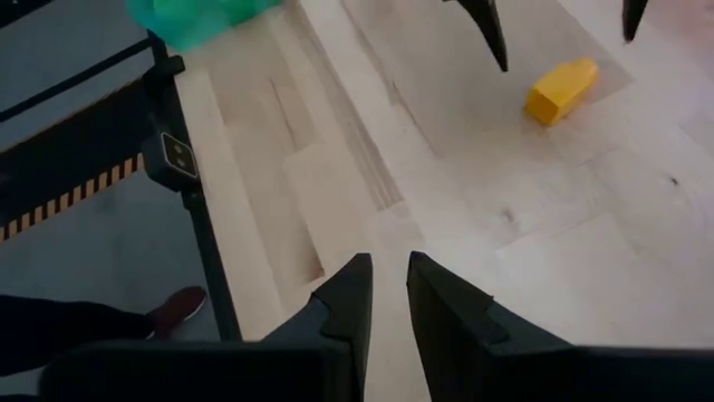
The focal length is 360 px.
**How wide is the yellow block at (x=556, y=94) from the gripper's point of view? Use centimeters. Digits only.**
4

